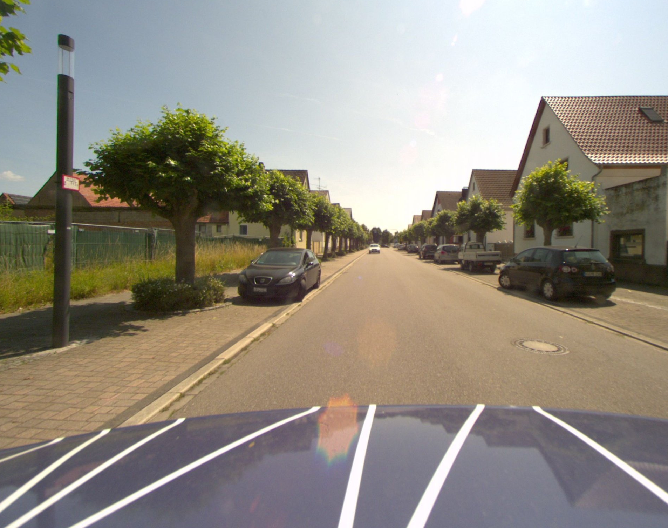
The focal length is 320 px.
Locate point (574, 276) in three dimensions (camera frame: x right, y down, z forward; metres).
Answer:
(6.39, 0.35, 7.74)

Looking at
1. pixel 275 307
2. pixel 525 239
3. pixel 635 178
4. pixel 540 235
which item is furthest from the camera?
pixel 525 239

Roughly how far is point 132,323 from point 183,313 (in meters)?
0.91

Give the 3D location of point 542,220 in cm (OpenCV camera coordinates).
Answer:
(850, -177, 1194)

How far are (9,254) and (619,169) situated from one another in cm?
2172

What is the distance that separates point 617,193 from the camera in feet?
39.5

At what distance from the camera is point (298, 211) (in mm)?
13678

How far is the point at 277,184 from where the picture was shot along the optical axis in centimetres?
1356

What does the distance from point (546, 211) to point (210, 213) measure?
12.0m

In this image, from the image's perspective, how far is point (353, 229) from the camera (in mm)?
39000

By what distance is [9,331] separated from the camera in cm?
661

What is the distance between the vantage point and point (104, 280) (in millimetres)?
10258

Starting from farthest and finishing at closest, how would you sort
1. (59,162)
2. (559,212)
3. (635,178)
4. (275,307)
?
(635,178) → (559,212) → (275,307) → (59,162)

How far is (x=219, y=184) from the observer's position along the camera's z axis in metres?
7.35

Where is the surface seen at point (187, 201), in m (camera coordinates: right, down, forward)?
(-3.14, -1.40, 7.39)

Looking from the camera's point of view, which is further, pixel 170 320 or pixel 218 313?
pixel 218 313

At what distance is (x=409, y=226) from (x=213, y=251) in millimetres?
46148

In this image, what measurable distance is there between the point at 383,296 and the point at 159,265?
9.51 m

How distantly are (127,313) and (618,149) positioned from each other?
20.2m

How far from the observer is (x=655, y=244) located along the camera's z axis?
10235mm

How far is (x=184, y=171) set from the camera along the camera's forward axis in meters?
7.01

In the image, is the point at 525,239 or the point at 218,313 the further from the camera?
the point at 525,239

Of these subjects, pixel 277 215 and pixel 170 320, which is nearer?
pixel 170 320
